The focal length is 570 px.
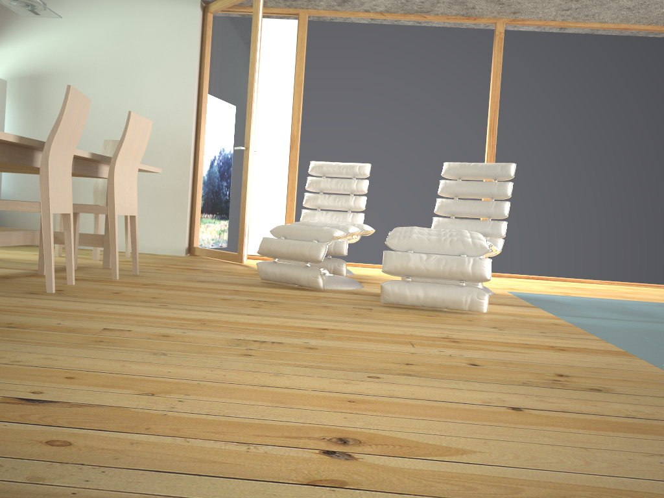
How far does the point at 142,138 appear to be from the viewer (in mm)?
3687

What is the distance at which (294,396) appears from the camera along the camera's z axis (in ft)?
4.76

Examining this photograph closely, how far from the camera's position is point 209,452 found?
108cm

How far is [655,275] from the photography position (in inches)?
214

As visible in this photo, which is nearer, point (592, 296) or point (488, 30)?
point (592, 296)

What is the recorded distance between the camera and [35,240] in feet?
12.9

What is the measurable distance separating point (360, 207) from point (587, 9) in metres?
2.66

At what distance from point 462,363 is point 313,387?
62cm

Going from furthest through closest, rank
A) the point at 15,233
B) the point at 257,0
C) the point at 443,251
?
the point at 257,0
the point at 15,233
the point at 443,251

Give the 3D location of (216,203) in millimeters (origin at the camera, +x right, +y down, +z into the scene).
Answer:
(-1072, -258, 5321)

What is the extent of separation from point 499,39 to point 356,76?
140 cm

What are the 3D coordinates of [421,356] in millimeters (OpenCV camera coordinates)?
(309, 430, 1975)

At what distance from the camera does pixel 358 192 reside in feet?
16.7

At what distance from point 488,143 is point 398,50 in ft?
4.08

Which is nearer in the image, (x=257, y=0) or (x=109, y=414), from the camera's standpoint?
(x=109, y=414)

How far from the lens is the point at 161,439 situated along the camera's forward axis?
3.70 ft

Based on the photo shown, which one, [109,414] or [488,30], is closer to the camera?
[109,414]

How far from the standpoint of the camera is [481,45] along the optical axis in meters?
5.48

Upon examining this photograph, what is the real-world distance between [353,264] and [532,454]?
440cm

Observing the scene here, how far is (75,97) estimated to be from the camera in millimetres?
2880

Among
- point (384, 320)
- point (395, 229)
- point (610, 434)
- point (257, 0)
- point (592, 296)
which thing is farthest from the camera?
point (257, 0)

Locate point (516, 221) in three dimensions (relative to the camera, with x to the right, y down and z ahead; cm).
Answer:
(176, -10, 549)

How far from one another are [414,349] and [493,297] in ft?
6.19
